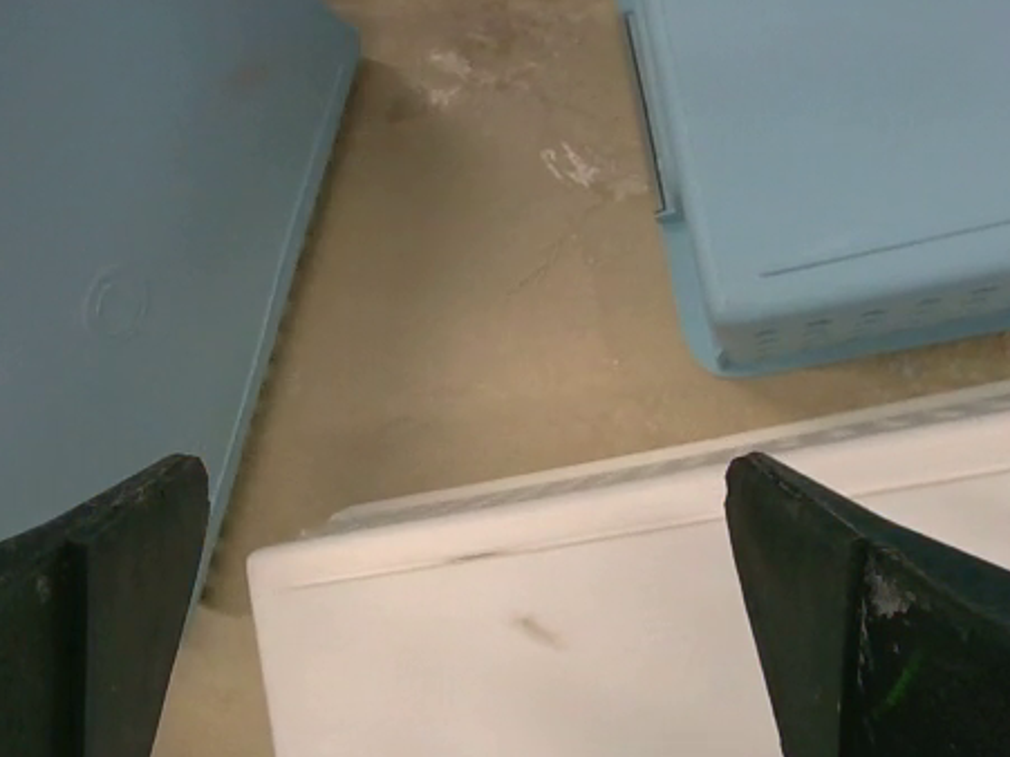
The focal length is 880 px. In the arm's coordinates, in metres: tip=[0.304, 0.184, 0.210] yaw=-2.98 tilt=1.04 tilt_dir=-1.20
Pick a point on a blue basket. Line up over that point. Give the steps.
Blue basket: pixel (901, 52)
Spot straight below the gripper: (606, 475)
Error right in the picture: about 0.085 m
Error up in the picture: about 0.114 m
Picture right, in the arm's axes = (cos(yaw), sin(yaw)) = (cos(-2.98), sin(-2.98)) = (-0.987, -0.161)
Picture up, in the arm's axes = (-sin(yaw), cos(yaw)) = (0.161, -0.987)
Move = error right * picture right + error up * picture up = 0.085 * (-0.987, -0.161) + 0.114 * (0.161, -0.987) = (-0.066, -0.126) m
Target = tip + move = (0.304, 0.184) + (-0.066, -0.126) = (0.238, 0.058) m
Length of the move = sqrt((-0.066)^2 + (-0.126)^2) = 0.142 m
Lined up already (within 0.02 m)? 0.142 >= 0.02, so no
